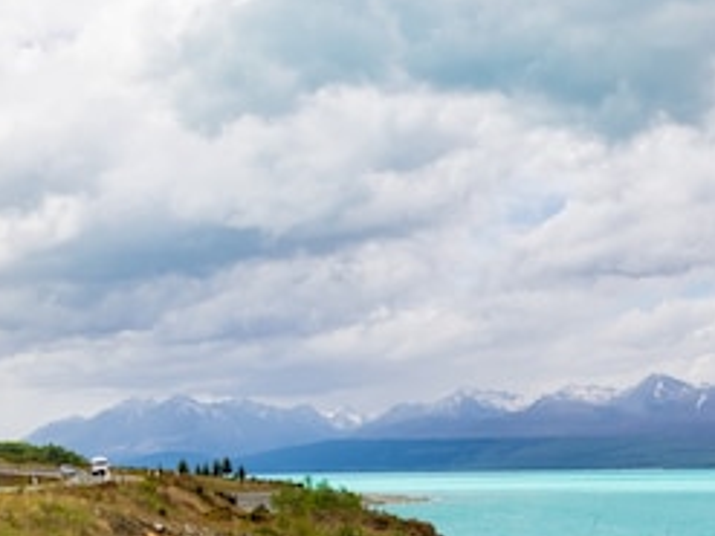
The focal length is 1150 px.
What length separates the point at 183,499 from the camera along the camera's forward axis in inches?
1673

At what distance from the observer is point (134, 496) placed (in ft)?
116

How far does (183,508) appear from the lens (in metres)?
39.9

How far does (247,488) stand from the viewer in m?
75.0

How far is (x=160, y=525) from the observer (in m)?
31.7

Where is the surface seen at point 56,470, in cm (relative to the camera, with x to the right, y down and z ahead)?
(-2046, 1389, 7786)

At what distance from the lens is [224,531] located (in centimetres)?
3780

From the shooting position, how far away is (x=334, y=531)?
4717 centimetres

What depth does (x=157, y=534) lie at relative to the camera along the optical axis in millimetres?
30200

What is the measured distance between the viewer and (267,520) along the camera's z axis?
48.1 metres
